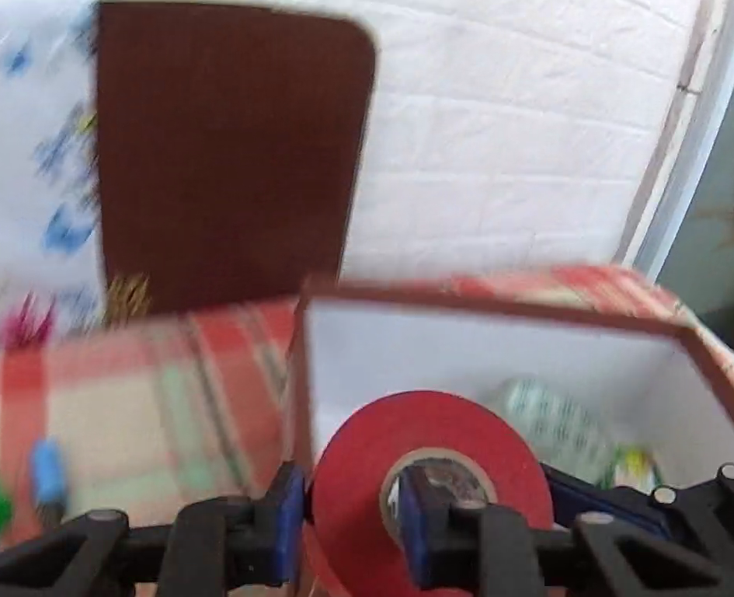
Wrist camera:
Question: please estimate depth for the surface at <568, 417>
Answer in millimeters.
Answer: 355 millimeters

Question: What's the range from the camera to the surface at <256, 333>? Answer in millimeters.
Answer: 421 millimeters

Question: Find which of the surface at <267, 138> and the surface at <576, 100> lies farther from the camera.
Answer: the surface at <576, 100>

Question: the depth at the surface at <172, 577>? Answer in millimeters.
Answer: 70 millimeters

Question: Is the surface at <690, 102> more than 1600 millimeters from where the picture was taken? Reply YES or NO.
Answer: NO

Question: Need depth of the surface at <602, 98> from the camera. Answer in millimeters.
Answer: 587 millimeters

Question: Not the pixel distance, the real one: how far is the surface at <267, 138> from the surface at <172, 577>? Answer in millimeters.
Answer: 364 millimeters

